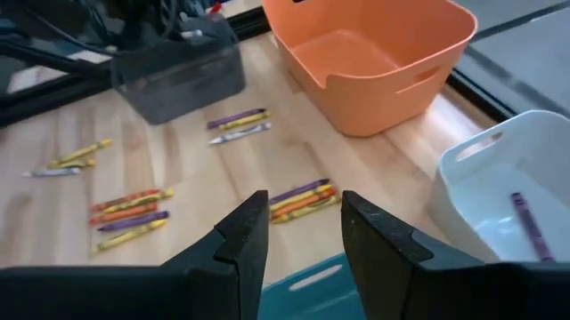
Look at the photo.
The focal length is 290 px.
Relative to the TCP, is the white bin located at (x=521, y=164) off to the right?
A) Yes
B) No
Answer: A)
How far does the camera sit from the teal bin located at (x=315, y=294)?
A) 13 centimetres
B) 26 centimetres
Answer: B)
On the wrist camera, does the arm need to shift up or down to be pointed dead at the yellow crayon located at (x=139, y=230)?
A) up
B) down
Answer: B)
Along the approach vector, what's the offset from the TCP to the white bin located at (x=521, y=164)?
A) 13 centimetres
B) 20 centimetres
Answer: B)
